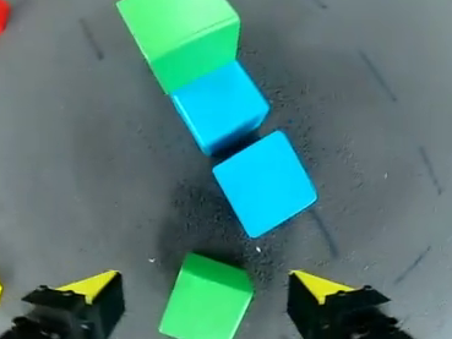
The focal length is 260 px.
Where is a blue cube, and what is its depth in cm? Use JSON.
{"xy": [265, 182], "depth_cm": 9.1}
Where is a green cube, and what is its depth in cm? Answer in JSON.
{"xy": [184, 26], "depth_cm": 6.5}
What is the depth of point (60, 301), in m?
0.06
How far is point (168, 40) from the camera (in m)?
0.07
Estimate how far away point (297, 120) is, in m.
0.12
